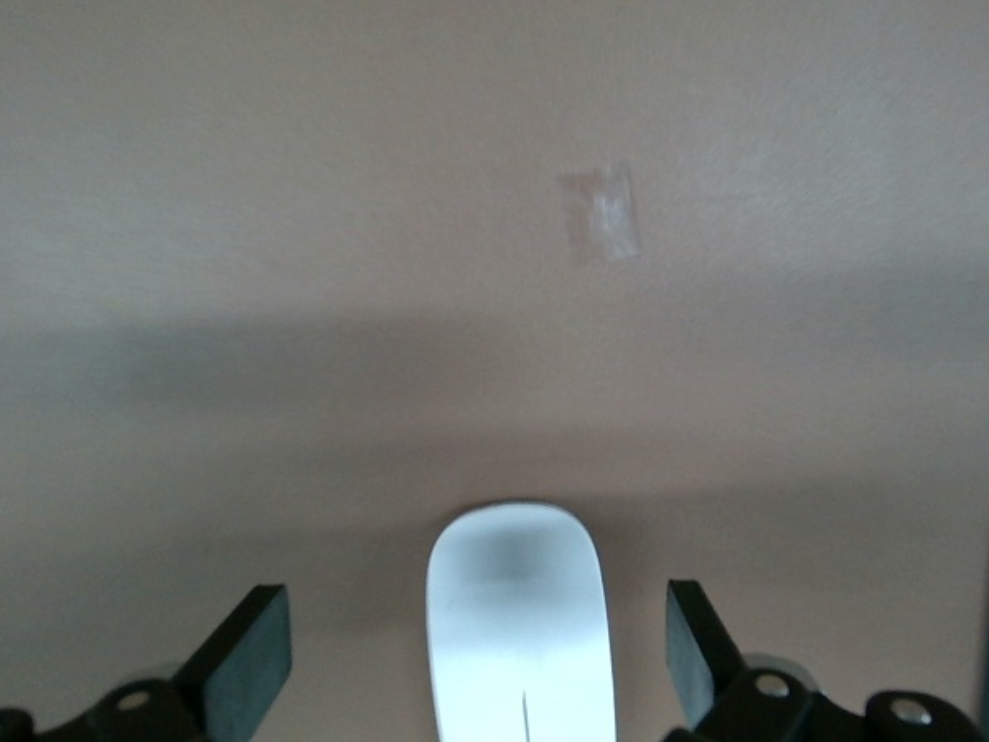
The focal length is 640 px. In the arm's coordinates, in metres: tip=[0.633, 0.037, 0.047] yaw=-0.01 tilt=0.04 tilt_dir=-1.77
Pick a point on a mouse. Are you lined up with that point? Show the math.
Mouse: at (520, 620)
Where the gripper would land: (491, 522)
Offset right in the picture ≈ 0.009 m
Offset up in the picture ≈ -0.033 m
Picture right, in the arm's axes = (cos(yaw), sin(yaw)) = (cos(-0.01), sin(-0.01)) = (1.000, -0.010)
Picture up, in the arm's axes = (-sin(yaw), cos(yaw)) = (0.010, 1.000)
Move = offset right × picture right + offset up × picture up = 0.009 × (1.000, -0.010) + (-0.033) × (0.010, 1.000) = (0.009, -0.033) m
Target = tip + move = (0.633, 0.037) + (0.009, -0.033) = (0.642, 0.004) m
Length of the move = √(0.009² + (-0.033)²) = 0.034 m
Lined up (within 0.02 m)? 0.034 ≥ 0.02, so no
